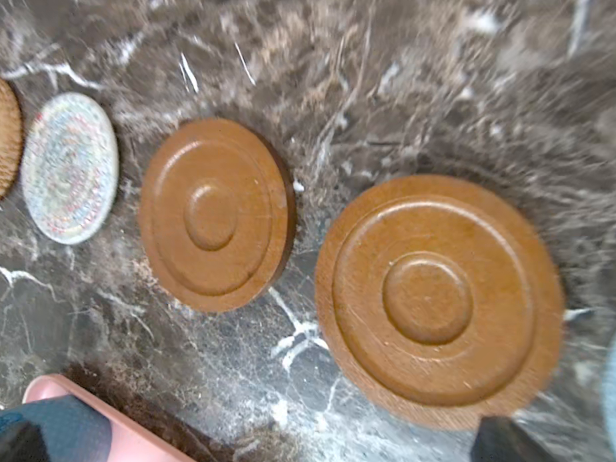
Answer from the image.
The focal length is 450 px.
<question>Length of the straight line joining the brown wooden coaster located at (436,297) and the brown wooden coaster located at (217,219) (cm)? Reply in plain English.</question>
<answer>The brown wooden coaster located at (217,219) lies at a distance from the brown wooden coaster located at (436,297) of about 13 cm.</answer>
